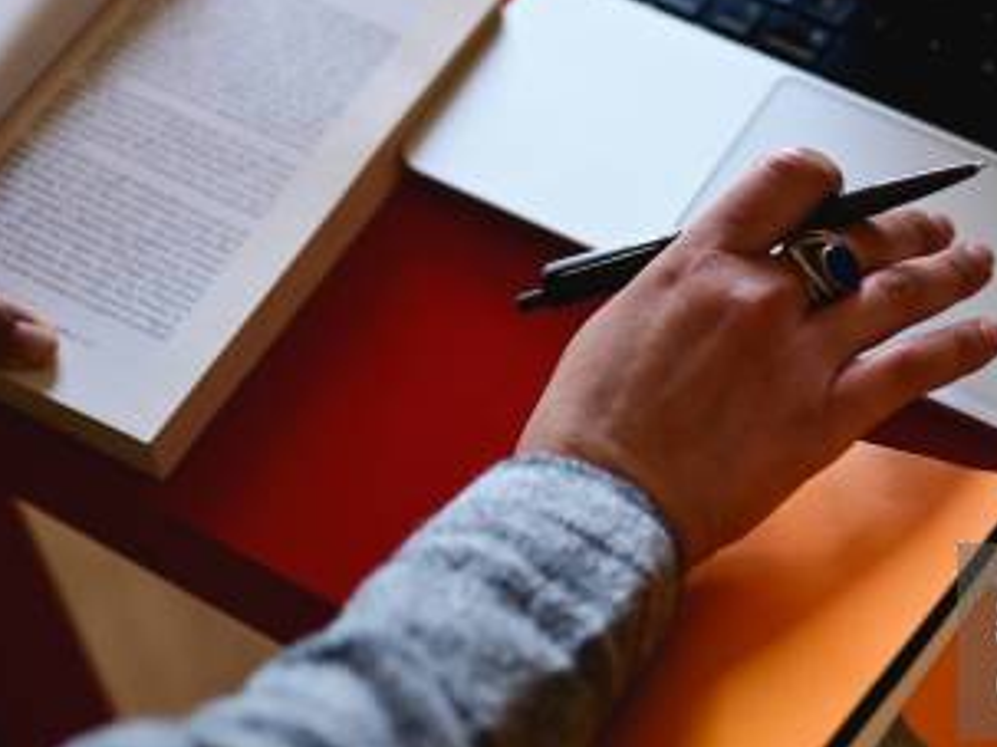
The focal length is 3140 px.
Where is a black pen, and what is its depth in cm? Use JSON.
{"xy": [639, 255], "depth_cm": 92.6}
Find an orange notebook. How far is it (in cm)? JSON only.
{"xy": [797, 722], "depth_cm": 84.3}
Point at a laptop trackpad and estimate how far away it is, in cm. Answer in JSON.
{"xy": [988, 208], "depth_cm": 96.9}
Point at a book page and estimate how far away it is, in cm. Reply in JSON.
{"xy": [202, 143], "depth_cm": 98.0}
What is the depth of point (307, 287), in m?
0.97
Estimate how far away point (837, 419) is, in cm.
88.6
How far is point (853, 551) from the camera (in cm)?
87.8
